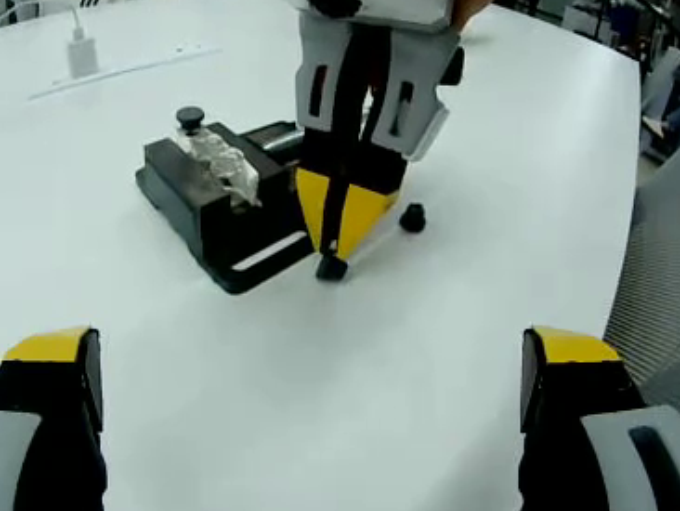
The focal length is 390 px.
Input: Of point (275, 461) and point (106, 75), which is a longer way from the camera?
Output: point (106, 75)
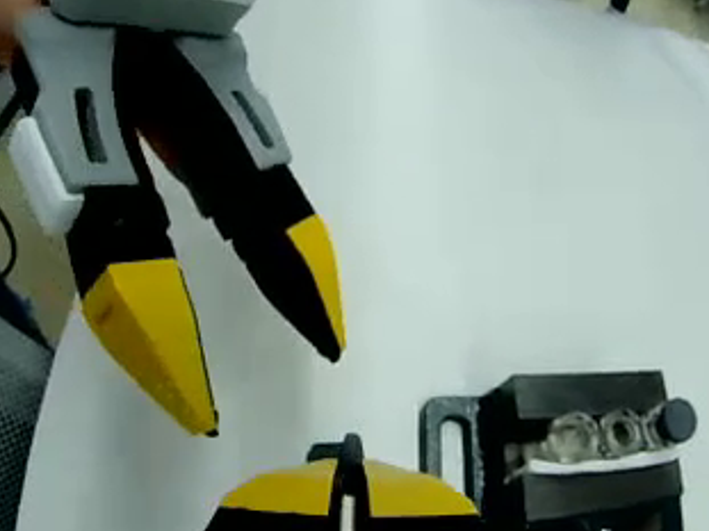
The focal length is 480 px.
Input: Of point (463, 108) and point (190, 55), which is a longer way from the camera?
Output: point (463, 108)
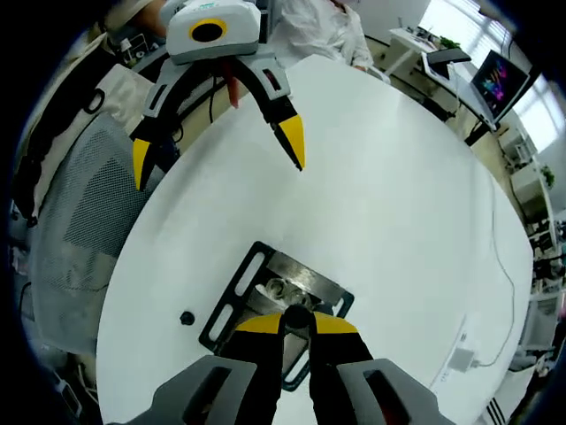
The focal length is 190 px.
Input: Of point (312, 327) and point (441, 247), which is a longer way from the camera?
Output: point (441, 247)
